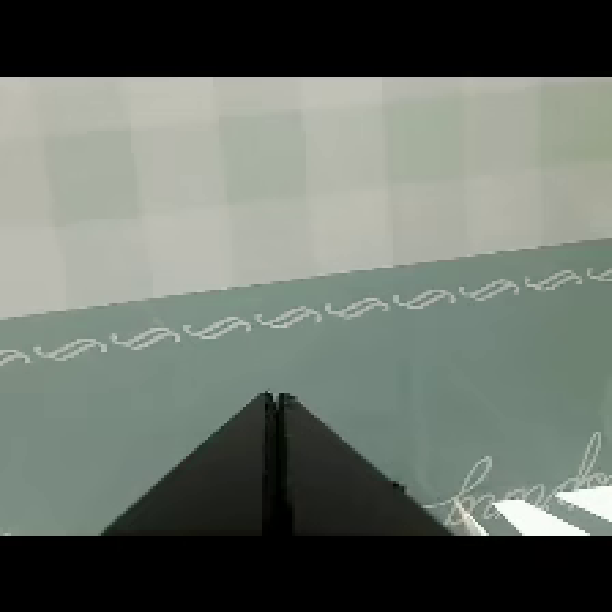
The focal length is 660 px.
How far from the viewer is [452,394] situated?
346 mm

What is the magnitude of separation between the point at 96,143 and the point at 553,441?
0.28 m

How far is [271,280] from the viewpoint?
0.32m

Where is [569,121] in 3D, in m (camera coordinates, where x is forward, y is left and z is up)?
(0.325, -0.141, 0.097)

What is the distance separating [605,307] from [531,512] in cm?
12.0

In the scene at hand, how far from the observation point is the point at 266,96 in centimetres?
30.1

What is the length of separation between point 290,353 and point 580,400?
0.536 ft

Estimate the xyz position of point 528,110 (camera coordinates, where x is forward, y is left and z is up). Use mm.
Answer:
(321, -119, 101)

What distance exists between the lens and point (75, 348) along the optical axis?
31.2 centimetres

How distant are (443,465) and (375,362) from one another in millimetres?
71

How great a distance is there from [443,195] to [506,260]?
0.160ft

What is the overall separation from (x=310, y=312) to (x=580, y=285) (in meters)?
0.14

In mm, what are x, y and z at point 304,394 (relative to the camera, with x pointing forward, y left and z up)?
(334, -10, -40)

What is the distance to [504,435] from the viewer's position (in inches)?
13.99

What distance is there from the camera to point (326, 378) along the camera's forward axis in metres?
0.33

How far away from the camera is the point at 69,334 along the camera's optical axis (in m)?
0.31

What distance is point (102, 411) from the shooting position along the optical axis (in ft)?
1.05

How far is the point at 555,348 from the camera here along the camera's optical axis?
35.0 cm
